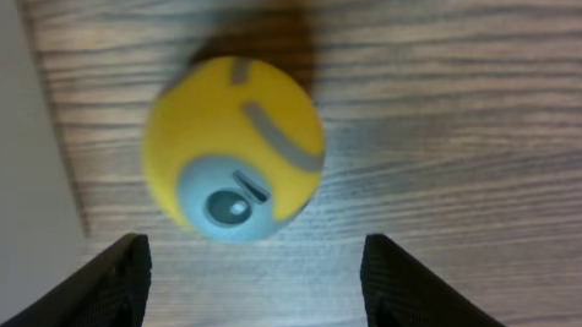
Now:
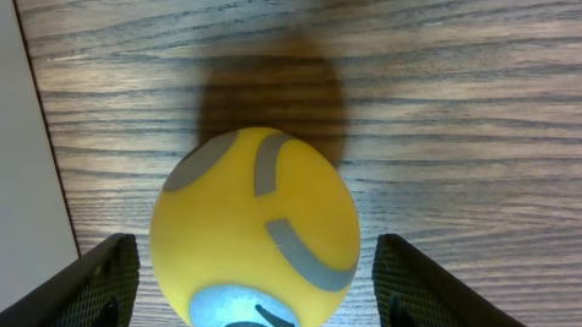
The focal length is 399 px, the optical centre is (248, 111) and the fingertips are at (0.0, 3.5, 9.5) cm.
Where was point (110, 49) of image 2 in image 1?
[100, 9]
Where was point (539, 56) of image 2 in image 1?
[472, 1]
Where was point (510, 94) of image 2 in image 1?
[449, 36]
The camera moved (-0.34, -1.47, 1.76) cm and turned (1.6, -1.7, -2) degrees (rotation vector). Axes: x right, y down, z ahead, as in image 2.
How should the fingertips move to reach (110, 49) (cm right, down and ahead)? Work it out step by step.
Same point in image 1: (100, 9)
Lens distortion: small
With the camera's turn undone = (100, 9) rotated by (-1.6, 1.7, 2) degrees = (118, 17)
Disparity in y = 17 - 49 = -32 px
Pixels from centre = 17 - 111 = -94 px
Depth = (focal length * move down - pixels from centre * move ahead) / disparity = (399 * (-1.47) - (-94) * 1.76) / (-32) = (-586.53 - (-165.44)) / (-32) = -421.09 / (-32) = 13.2 cm
Right of the camera = (x - centre x) * depth / focal length = (110 - 248) * 13.2 / 399 = -4.6 cm
Down from the camera = (y - centre y) * depth / focal length = (49 - 111) * 13.2 / 399 = -2.1 cm
Offset = (right, down, depth) - fingertips = (-4.6, -2.1, 13.2) - (0.0, 3.5, 9.5) = (-4.6, -5.6, 3.7) cm
Between the fingers? no
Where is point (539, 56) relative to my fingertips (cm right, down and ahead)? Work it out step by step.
Same point in image 1: (472, 1)
Lens distortion: small
With the camera's turn undone = (472, 1) rotated by (-1.6, 1.7, 2) degrees = (490, 19)
Disparity in x = 490 - 539 = -49 px
Pixels from centre = 490 - 248 = 242 px
Depth = (focal length * move right - pixels from centre * move ahead) / disparity = (399 * (-0.34) - 242 * 1.76) / (-49) = (-135.66 - 425.92) / (-49) = -561.58 / (-49) = 11.5 cm
Right of the camera = (x - centre x) * depth / focal length = (539 - 248) * 11.5 / 399 = 8.4 cm
Down from the camera = (y - centre y) * depth / focal length = (56 - 111) * 11.5 / 399 = -1.6 cm
Offset = (right, down, depth) - fingertips = (8.4, -1.6, 11.5) - (0.0, 3.5, 9.5) = (8.4, -5.1, 2.0) cm
Between the fingers? no
